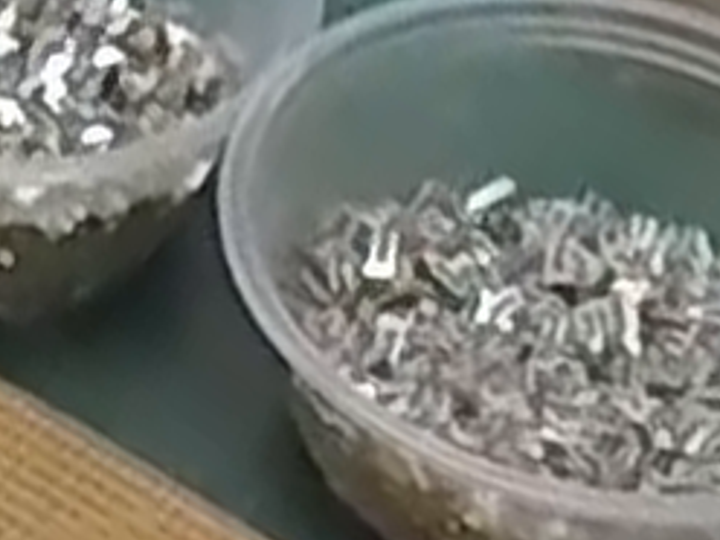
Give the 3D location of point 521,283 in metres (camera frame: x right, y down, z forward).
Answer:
(0.032, 0.003, 0.457)

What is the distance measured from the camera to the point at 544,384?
0.429 meters

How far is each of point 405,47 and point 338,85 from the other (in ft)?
0.054

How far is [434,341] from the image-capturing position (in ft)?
1.434

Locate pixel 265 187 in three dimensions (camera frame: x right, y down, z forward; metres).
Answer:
(-0.018, -0.016, 0.426)

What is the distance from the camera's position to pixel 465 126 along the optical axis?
0.484m

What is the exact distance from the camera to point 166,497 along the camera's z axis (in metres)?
0.416

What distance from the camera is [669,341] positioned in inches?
17.40

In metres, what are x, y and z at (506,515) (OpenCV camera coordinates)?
(0.025, 0.043, 0.390)

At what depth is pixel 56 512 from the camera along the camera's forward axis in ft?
1.343

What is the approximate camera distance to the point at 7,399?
1.395 feet

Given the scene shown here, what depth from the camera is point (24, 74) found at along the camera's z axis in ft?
1.608

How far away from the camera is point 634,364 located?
0.438m
